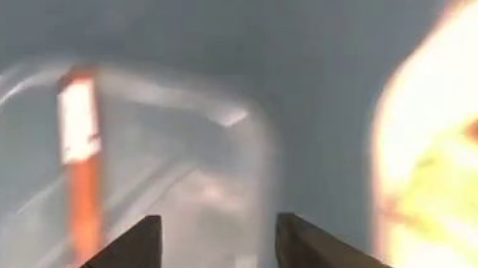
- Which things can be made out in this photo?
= A clear container, an orange stick-like object with a white band, a bright yellowish-white object, dark gripper tips and a grey surface.
- Is the point at (81, 172) right of the gripper or left of it?
= left
- How far should I advance the hand so its fingertips are level with the point at (81, 172), in meters?
= 0.087
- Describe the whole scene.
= This is a blurry close-up of a grey surface, with a see-through container on the left and an orange and white stick-like object over it. A very bright, yellowish-white object is partly in view on the right. Two dark gripper tips show at the bottom edge.
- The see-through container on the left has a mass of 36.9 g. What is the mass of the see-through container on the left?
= Its mass is 36.9 g.
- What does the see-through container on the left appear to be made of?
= Clear plastic
